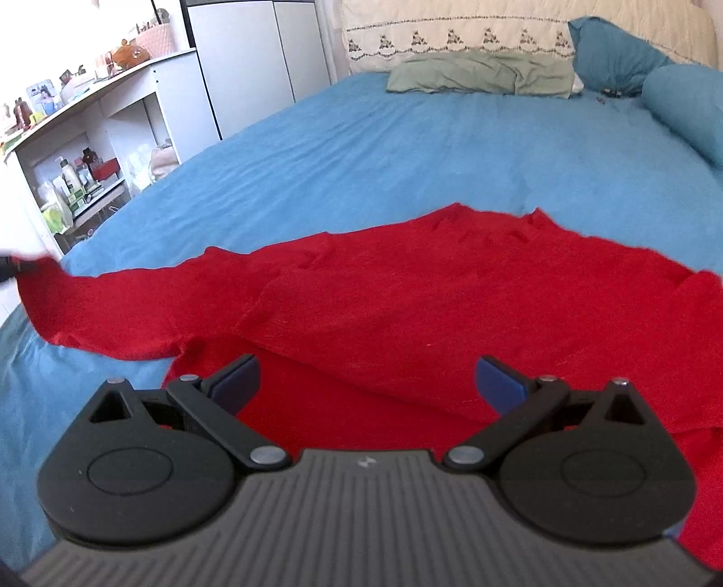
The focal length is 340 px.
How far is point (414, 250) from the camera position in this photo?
0.29 meters

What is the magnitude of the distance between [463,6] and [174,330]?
148.3 cm

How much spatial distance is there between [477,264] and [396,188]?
183 millimetres

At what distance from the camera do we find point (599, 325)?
0.20 m

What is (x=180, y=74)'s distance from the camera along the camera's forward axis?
0.72 metres

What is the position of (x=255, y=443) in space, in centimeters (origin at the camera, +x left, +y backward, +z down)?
(2.3, -6.1, 3.3)

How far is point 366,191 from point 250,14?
3.668 ft

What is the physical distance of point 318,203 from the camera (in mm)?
407

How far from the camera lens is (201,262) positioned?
0.34m

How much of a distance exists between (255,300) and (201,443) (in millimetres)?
233

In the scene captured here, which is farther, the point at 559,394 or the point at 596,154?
the point at 596,154

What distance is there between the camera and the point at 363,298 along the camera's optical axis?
26.0 centimetres

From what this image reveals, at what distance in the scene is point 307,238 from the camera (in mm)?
343

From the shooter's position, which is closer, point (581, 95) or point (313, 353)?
point (313, 353)

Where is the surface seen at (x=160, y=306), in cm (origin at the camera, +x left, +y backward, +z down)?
(21.0, -29.6, 2.3)

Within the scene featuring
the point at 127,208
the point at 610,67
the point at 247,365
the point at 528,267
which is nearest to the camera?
the point at 247,365

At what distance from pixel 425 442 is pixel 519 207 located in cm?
27.4

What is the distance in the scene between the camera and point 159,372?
233 millimetres

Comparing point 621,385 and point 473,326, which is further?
point 473,326

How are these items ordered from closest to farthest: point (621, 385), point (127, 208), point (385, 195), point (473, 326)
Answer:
1. point (621, 385)
2. point (473, 326)
3. point (385, 195)
4. point (127, 208)

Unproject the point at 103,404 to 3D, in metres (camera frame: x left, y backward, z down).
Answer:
(0.071, -0.066, 0.032)

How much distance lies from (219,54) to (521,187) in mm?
1053

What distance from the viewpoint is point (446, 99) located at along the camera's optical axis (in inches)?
32.51
